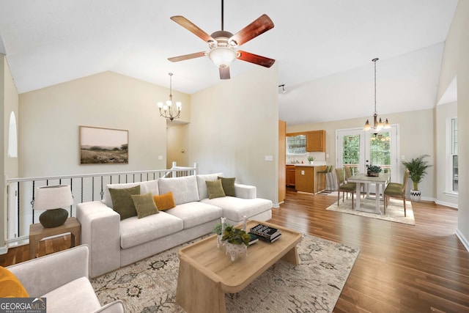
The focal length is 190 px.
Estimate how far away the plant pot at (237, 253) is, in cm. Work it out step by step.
Endpoints: (225, 252), (247, 252)
Actual size: about 17.6 cm
Size in pixels = 247 - 225 = 22 px
Depth = focal length * actual size / size in pixels = 190 * 17.6 / 22 = 152.0 cm
